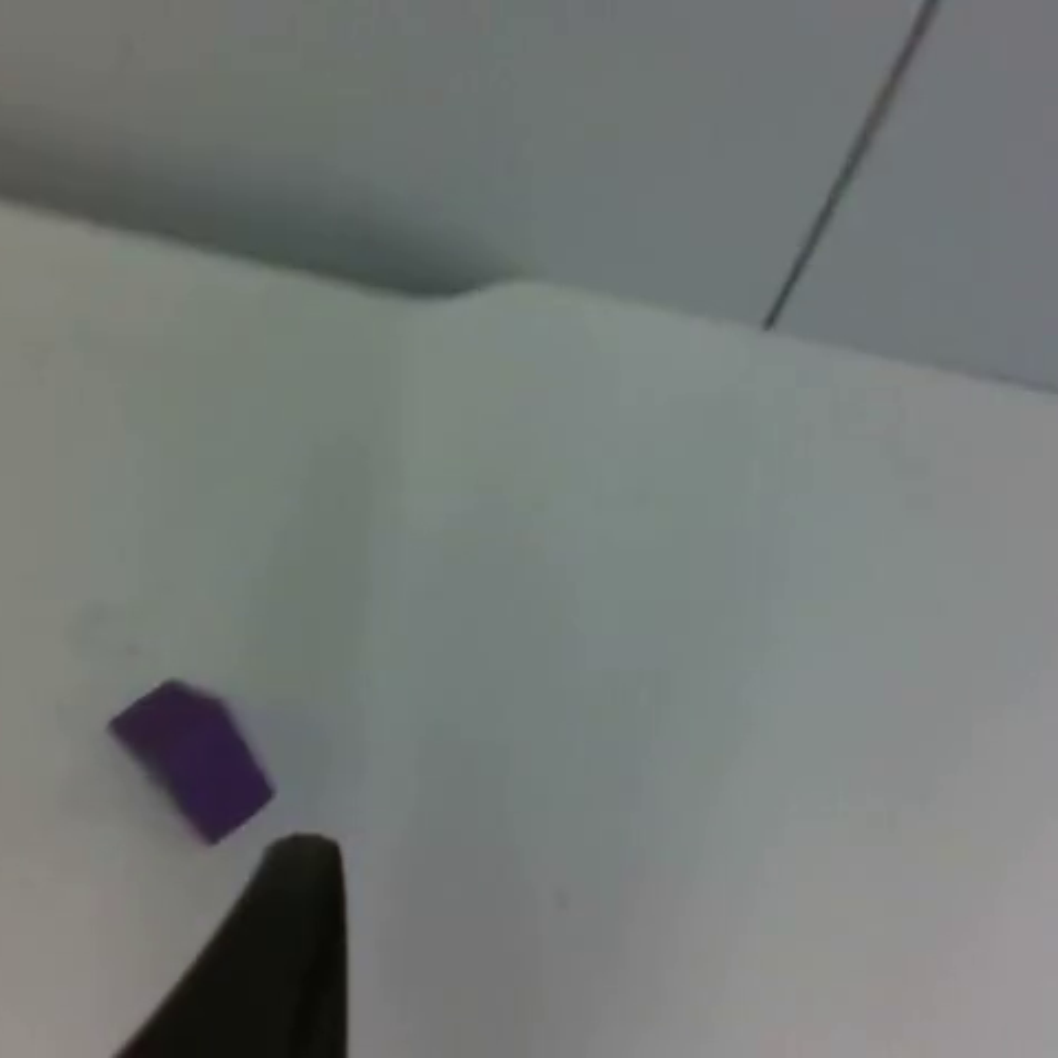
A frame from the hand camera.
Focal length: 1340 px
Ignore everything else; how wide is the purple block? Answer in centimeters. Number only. 3.2
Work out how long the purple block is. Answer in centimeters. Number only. 5.8
